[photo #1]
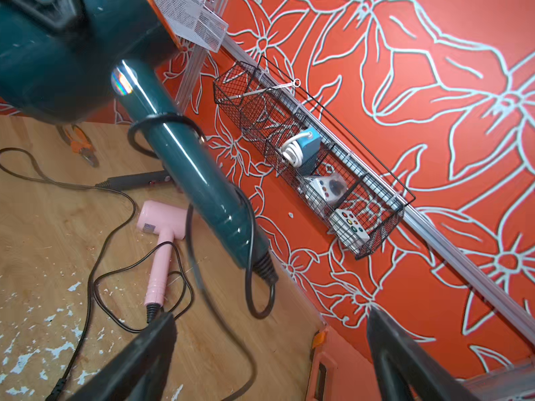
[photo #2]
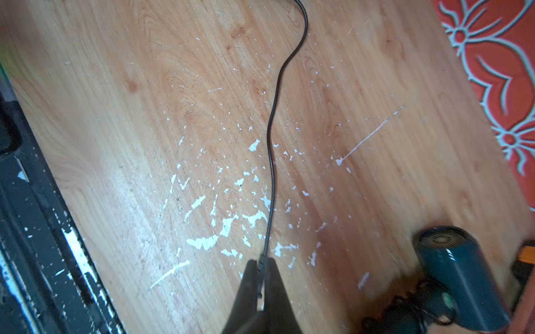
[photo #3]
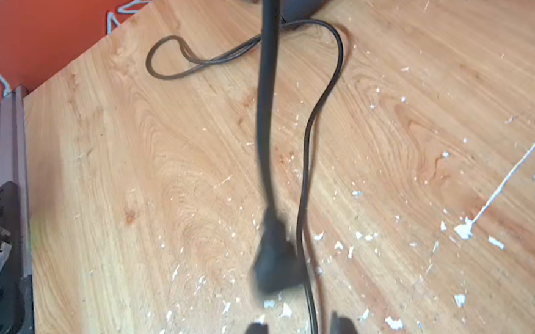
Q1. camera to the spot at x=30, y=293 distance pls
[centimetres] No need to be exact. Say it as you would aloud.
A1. forty-five centimetres

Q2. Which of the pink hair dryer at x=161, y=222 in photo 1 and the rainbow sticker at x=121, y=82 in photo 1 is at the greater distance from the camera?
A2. the pink hair dryer

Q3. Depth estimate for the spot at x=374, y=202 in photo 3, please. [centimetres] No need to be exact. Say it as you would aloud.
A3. thirty-two centimetres

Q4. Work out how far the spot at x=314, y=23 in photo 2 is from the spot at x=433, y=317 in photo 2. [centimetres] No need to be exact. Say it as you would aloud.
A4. forty-five centimetres

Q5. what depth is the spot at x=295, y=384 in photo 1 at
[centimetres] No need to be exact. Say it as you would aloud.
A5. fifty-two centimetres

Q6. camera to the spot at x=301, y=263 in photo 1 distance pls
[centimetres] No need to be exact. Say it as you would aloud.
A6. seventy-four centimetres

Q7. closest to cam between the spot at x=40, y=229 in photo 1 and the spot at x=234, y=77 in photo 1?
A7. the spot at x=40, y=229 in photo 1

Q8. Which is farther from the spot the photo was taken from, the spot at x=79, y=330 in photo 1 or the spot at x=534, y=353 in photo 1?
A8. the spot at x=534, y=353 in photo 1

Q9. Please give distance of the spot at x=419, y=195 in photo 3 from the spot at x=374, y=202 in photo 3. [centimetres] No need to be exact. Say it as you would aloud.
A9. three centimetres

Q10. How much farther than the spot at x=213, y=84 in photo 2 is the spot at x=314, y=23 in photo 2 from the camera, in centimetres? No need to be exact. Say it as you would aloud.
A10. five centimetres

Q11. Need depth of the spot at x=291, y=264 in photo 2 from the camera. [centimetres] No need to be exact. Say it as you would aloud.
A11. twenty-six centimetres

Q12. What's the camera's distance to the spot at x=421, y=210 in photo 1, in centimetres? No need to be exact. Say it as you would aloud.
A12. fifty-two centimetres

